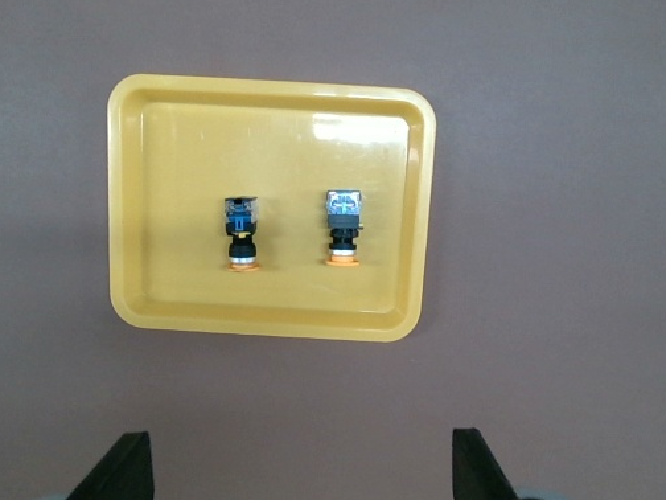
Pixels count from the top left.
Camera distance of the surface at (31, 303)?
575 mm.

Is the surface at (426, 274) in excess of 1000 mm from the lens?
No.

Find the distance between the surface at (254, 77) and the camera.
530 mm.

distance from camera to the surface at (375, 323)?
553 mm.

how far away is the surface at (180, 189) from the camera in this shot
552 mm.

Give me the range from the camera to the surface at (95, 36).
528 mm.

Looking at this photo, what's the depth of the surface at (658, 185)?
536 mm.

